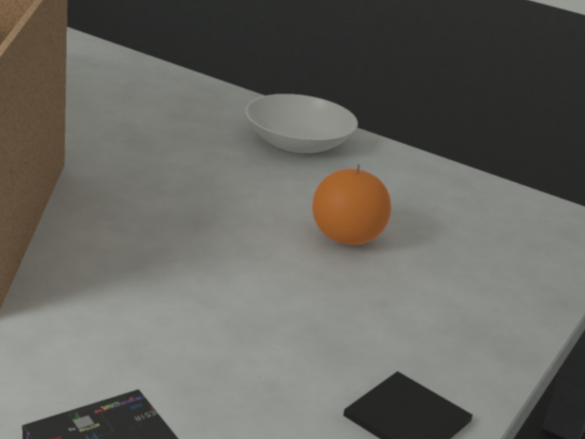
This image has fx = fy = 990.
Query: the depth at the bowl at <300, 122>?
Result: About 125.1 centimeters
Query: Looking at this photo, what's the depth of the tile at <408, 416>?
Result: About 76.8 centimeters
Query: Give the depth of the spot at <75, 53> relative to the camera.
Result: About 138.8 centimeters
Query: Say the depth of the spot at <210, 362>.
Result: About 80.7 centimeters
